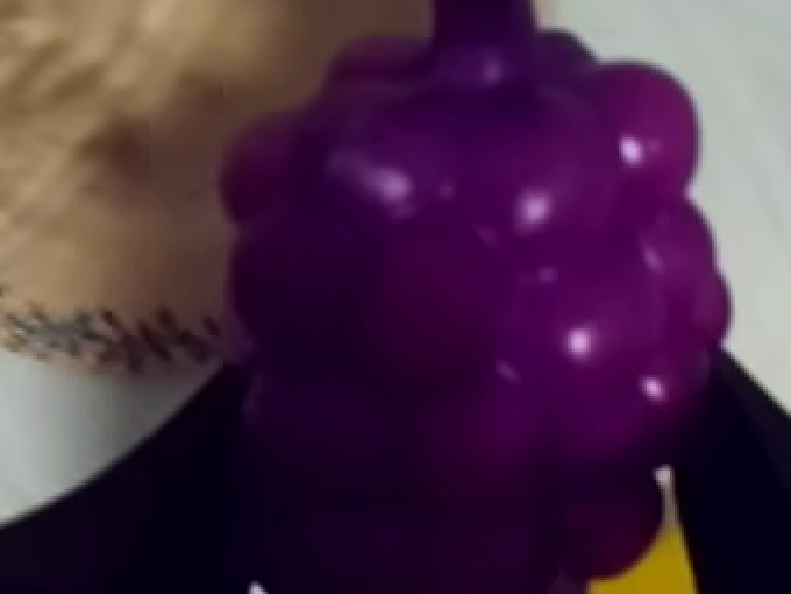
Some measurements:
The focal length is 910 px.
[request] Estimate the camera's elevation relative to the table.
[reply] Around 33.7 centimeters
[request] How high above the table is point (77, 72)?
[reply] Around 0.0 centimeters
